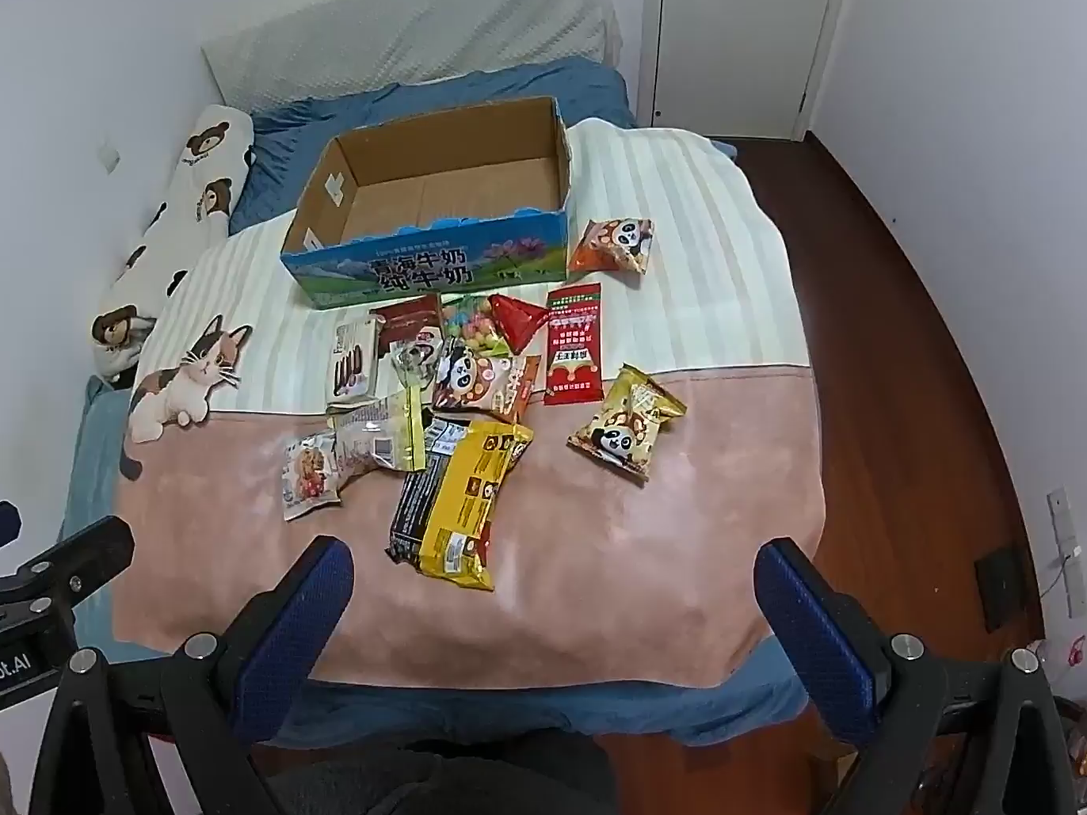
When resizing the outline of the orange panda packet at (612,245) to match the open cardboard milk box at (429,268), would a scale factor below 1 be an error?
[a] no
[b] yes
b

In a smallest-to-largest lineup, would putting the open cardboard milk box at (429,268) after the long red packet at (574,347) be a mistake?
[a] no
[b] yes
a

